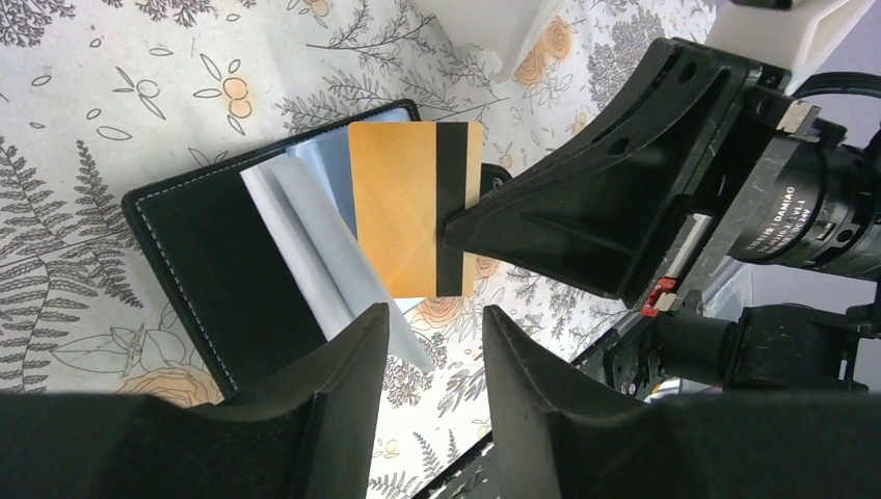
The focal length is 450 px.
1. Tell me if the fingertips are on the left or right side of the floral table cover @ (83,84) as seen in the image.
right
2. When the floral table cover @ (83,84) is moved to the open card holder @ (202,261), is the motion up or down in the image?
down
3. Which side should the gripper move toward to increase its distance from the open card holder @ (202,261)?
right
4. Is 25 mm forward too short, in the sense that the gripper's fingertips would stop short of the floral table cover @ (83,84)? Return a boolean.
true
